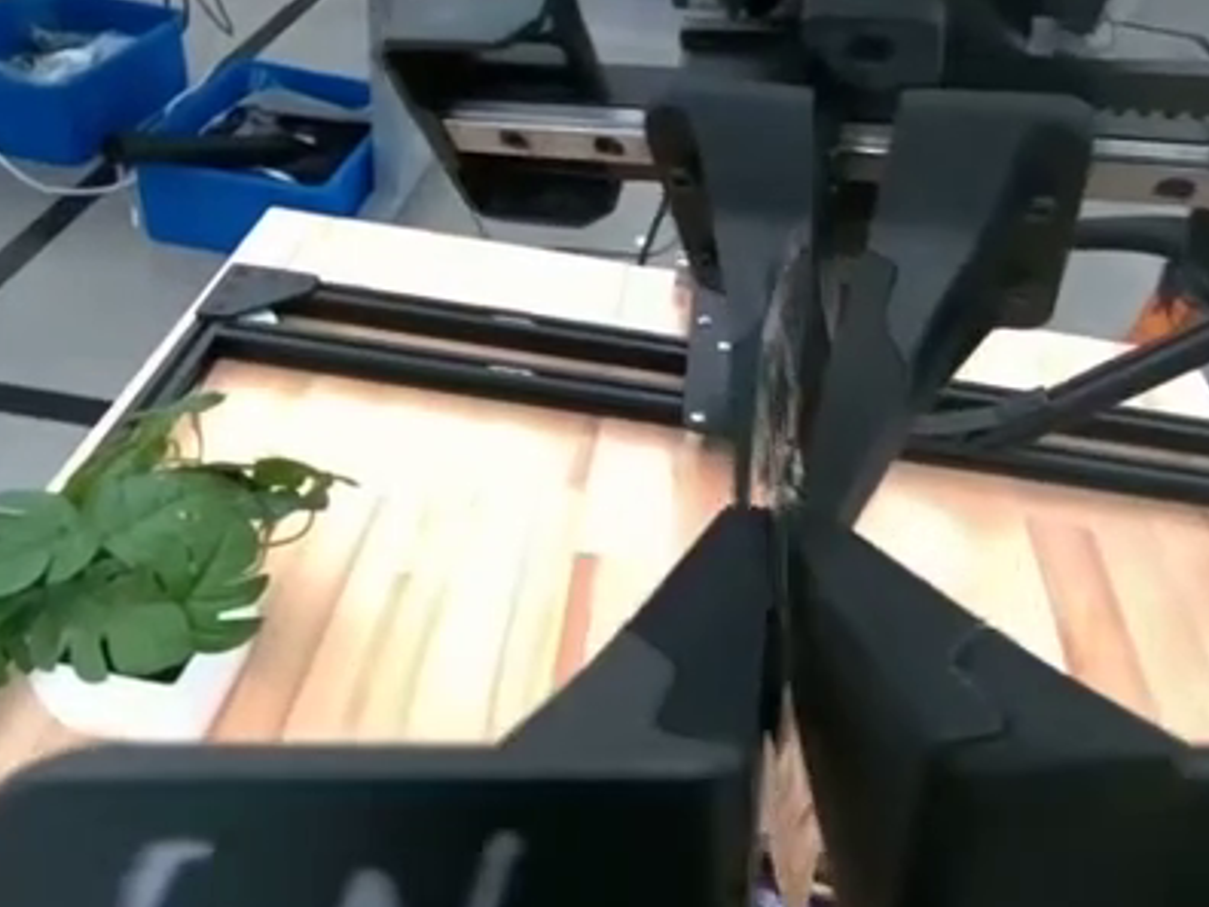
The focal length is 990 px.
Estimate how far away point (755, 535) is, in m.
0.10
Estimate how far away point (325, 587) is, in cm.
51.1
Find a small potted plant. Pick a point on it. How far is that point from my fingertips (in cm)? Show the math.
Where the fingertips would meet: at (777, 557), depth: about 11.0 cm
Small potted plant: at (99, 578), depth: about 35.5 cm
Forward = object depth - fingertip depth = 35.5 - 11.0 = 24.5 cm
Right of the fingertips: about -22.2 cm
Down from the fingertips: about 5.1 cm
Total distance = sqrt(forward^2 + right^2 + down^2) = sqrt(24.5^2 + (-22.2)^2 + 5.1^2) = 33.5 cm
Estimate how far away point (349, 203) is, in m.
2.17
